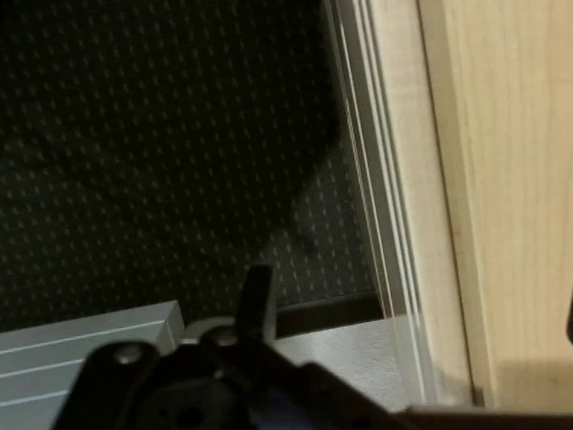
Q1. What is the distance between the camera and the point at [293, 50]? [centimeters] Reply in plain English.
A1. Approximately 89.7 cm.

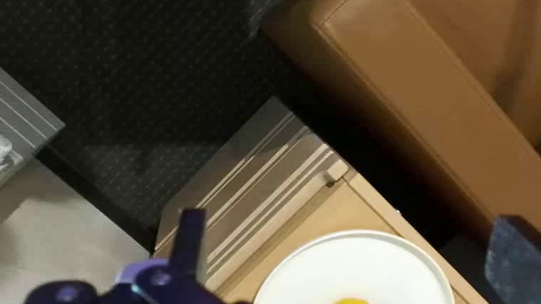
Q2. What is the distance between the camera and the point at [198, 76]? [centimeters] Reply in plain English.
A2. Approximately 131.1 cm.

